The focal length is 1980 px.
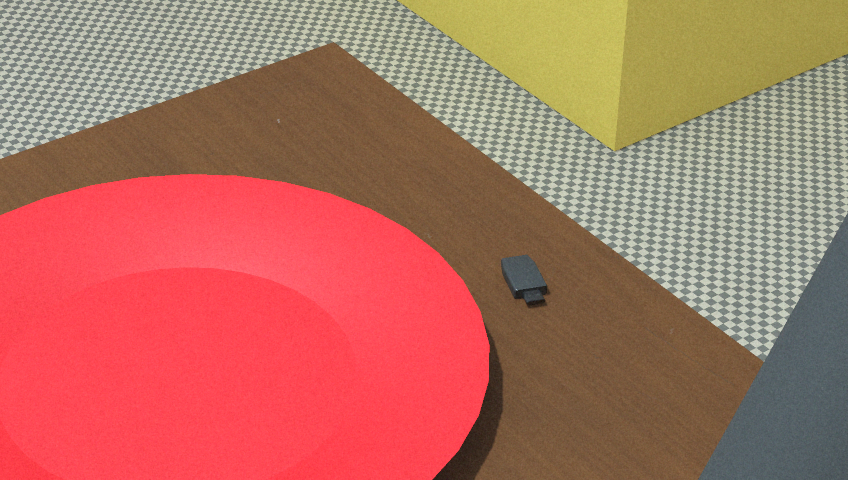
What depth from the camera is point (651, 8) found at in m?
2.464

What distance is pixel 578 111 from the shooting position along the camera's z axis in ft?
8.517

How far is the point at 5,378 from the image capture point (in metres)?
0.774

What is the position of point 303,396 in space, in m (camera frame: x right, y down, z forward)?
(-0.047, 0.061, 0.768)

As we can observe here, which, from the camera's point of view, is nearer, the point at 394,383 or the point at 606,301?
the point at 394,383

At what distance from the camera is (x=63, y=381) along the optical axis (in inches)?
30.44

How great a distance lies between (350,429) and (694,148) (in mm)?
1875

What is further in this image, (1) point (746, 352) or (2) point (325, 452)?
(1) point (746, 352)

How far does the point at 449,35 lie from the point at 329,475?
2.099 metres

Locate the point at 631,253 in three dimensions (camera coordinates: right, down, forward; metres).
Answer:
(0.251, 0.016, 2.388)

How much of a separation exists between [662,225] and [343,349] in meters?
1.677

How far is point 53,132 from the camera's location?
2.580 metres

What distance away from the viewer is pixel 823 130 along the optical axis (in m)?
2.617

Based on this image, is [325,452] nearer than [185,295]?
Yes

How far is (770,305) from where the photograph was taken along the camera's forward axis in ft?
7.579

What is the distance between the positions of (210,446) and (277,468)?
28mm

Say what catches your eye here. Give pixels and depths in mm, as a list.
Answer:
- plug [524,279]: 829 mm

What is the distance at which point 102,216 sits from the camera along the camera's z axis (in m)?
0.848
